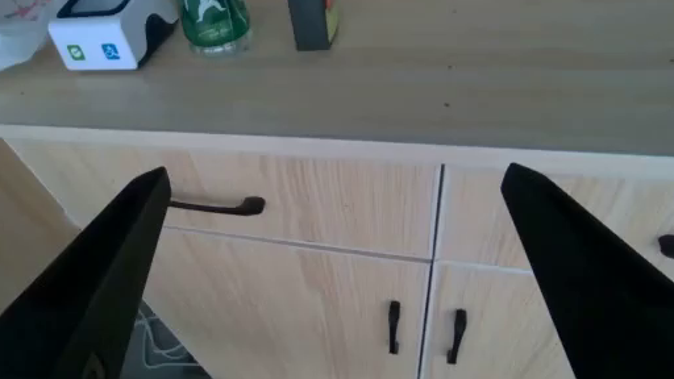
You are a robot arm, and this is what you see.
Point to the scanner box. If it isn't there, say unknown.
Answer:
(104,23)
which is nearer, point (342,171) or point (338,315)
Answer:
Looking at point (342,171) and point (338,315), the camera sits closer to point (342,171).
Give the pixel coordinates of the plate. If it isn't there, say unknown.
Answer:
unknown
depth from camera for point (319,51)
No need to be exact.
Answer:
From the lens, point (319,51) is about 17 inches away.
